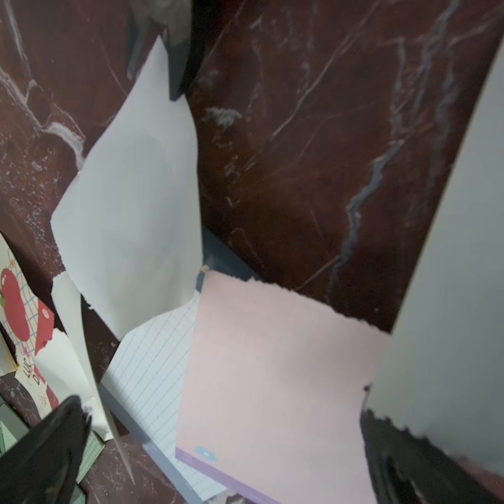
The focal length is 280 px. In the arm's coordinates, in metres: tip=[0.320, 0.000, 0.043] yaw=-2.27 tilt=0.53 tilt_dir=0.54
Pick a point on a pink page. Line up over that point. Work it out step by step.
Pink page: pixel (274, 370)
Spot straight below the gripper: (254, 360)
Offset right in the image ~ 0.008 m
Offset up in the image ~ -0.001 m
Image right, in the arm's axes = (cos(yaw), sin(yaw)) = (cos(-2.27), sin(-2.27)) = (-0.644, -0.765)
Image up, in the arm's axes = (-sin(yaw), cos(yaw)) = (0.765, -0.644)
Move = offset right * image right + offset up * image up = 0.008 * (-0.644, -0.765) + (-0.001) * (0.765, -0.644) = (-0.006, -0.005) m
Goal = tip + move = (0.320, 0.000) + (-0.006, -0.005) = (0.314, -0.005) m
Length of the move = sqrt((-0.006)**2 + (-0.005)**2) = 0.008 m
Already lined up (within 0.02 m)? 0.008 < 0.02, so yes
